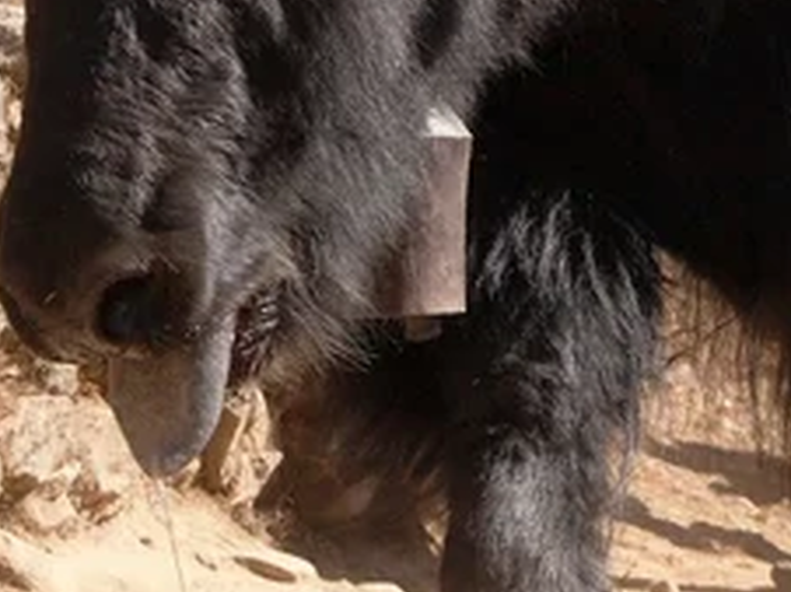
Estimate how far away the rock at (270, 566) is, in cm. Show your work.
Edge pixels: (235, 554), (316, 579)
Actual span ~ 16.7 cm
Span in the image = sqrt((316 - 235)**2 + (579 - 554)**2) = 85 px
Focal length ~ 2700 px
Distance = focal length * actual span / span in the image = 2700 * 16.7 / 85 = 530.5 cm
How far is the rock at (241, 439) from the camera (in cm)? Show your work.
Edge pixels: (261, 390), (214, 498)
Actual span ~ 24.9 cm
Span in the image = sqrt((261 - 214)**2 + (498 - 390)**2) = 118 px
Distance = focal length * actual span / span in the image = 2700 * 24.9 / 118 = 569.7 cm
